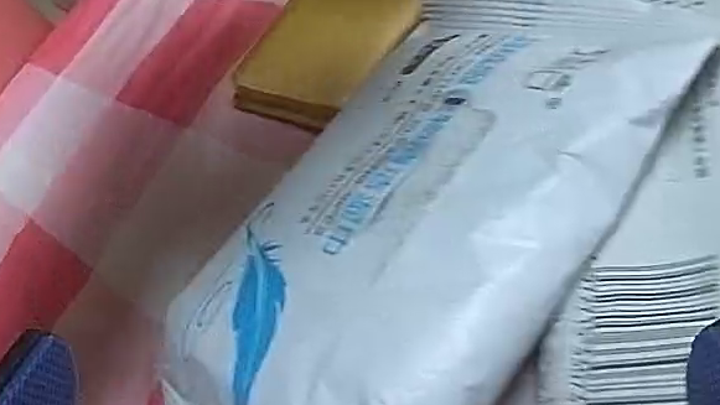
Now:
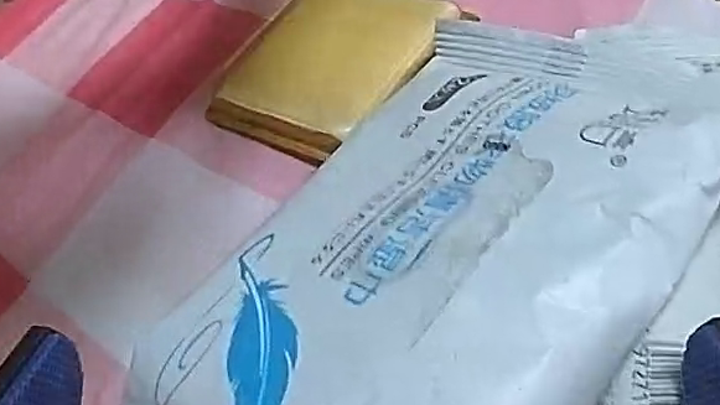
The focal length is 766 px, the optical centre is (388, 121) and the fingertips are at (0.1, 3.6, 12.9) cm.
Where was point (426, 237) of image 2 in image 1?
[388, 190]
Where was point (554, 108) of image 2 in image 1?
[509, 59]
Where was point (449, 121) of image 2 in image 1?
[420, 83]
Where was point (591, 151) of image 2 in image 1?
[531, 97]
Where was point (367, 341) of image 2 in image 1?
[337, 286]
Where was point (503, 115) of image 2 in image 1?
[464, 72]
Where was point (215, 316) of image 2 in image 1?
[226, 278]
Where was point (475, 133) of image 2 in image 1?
[439, 91]
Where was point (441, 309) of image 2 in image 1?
[395, 252]
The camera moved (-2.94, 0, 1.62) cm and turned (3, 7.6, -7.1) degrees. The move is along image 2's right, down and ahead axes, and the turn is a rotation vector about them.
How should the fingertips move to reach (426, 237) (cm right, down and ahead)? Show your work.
In image 1: (388, 190)
Lens distortion: small
Without the rotation = (388, 190) rotated by (-3, -7.6, 7.1) degrees = (274, 225)
Parallax in x = 274 - 426 = -152 px
Pixels from centre = 274 - 388 = -114 px
Depth = (focal length × move right - pixels from centre × move ahead) / parallax = (766 × (-2.94) - (-114) × 1.62) / (-152) = (-2252.04 - (-184.68)) / (-152) = -2067.36 / (-152) = 13.6 cm
Right of the camera = (x - centre x) × depth / focal length = (426 - 388) × 13.6 / 766 = 0.7 cm
Down from the camera = (y - centre y) × depth / focal length = (237 - 121) × 13.6 / 766 = 2.1 cm
From the fingertips = (right, down, depth) - fingertips = (0.7, 2.1, 13.6) - (0.1, 3.6, 12.9) = (0.6, -1.5, 0.7) cm
Between the fingers? maybe
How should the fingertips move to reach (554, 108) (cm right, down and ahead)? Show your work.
In image 1: (509, 59)
Lens distortion: small
Without the rotation = (509, 59) rotated by (-3, -7.6, 7.1) degrees = (411, 109)
Parallax in x = 411 - 554 = -143 px
Pixels from centre = 411 - 388 = 23 px
Depth = (focal length × move right - pixels from centre × move ahead) / parallax = (766 × (-2.94) - 23 × 1.62) / (-143) = (-2252.04 - 37.26) / (-143) = -2289.3 / (-143) = 16.0 cm
Right of the camera = (x - centre x) × depth / focal length = (554 - 388) × 16.0 / 766 = 3.5 cm
Down from the camera = (y - centre y) × depth / focal length = (108 - 121) × 16.0 / 766 = -0.3 cm
From the fingertips = (right, down, depth) - fingertips = (3.5, -0.3, 16.0) - (0.1, 3.6, 12.9) = (3.4, -3.9, 3.1) cm
Between the fingers? no
